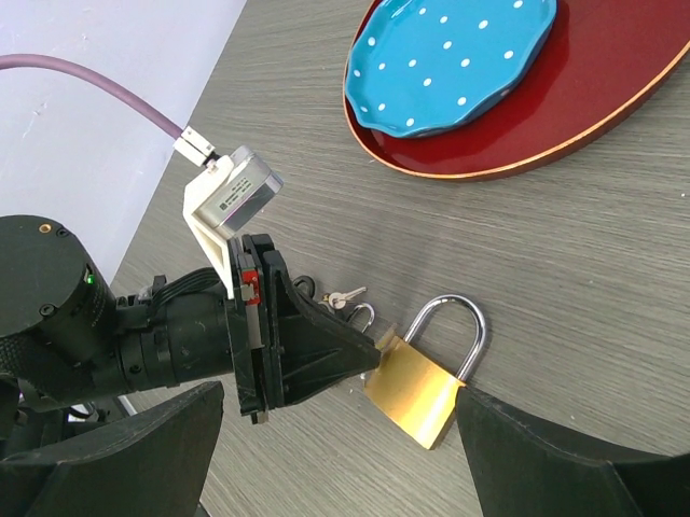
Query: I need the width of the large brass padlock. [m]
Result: 0.069 m
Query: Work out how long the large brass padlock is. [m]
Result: 0.102 m
